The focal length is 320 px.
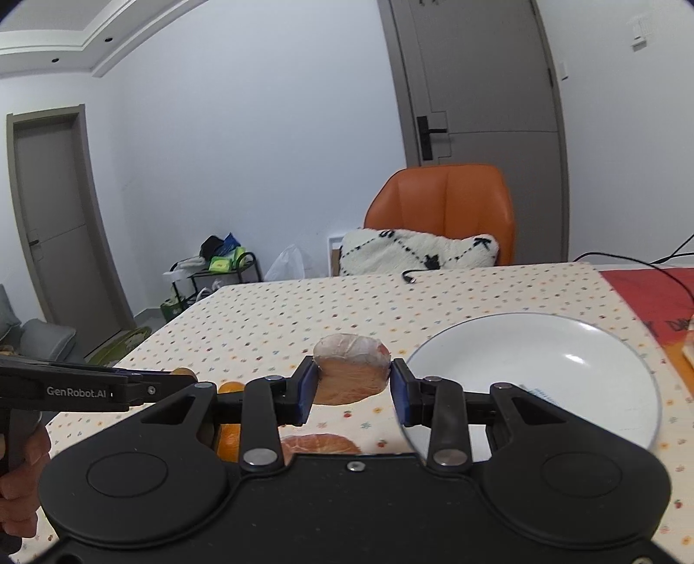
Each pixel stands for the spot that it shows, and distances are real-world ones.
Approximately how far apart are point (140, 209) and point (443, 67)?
2.326m

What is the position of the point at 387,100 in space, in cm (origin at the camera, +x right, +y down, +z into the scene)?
(16.3, -95.9, 147.3)

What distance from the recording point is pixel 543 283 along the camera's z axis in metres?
0.414

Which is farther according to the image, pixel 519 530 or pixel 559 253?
pixel 559 253

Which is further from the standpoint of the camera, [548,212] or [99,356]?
[99,356]

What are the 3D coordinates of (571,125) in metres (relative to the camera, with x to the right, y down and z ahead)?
(1.056, -0.794, 1.187)

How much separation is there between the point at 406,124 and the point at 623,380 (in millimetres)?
1588

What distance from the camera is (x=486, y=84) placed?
1308 mm

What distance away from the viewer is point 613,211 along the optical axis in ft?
3.151

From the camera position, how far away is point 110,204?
81.96 inches

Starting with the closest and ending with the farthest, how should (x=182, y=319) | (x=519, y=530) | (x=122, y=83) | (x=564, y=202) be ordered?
1. (x=519, y=530)
2. (x=182, y=319)
3. (x=564, y=202)
4. (x=122, y=83)

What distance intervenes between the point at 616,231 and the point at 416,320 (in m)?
1.145

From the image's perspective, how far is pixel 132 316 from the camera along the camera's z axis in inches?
90.80

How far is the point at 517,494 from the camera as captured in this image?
0.138 ft

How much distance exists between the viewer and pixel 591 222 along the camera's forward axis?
118.7 centimetres

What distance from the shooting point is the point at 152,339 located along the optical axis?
0.449 meters

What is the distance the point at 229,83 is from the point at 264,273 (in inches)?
49.58

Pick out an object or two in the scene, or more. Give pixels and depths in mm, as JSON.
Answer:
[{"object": "peeled pomelo wedge", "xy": [350, 373], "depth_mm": 124}, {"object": "smooth white plate", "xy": [564, 369], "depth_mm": 233}]
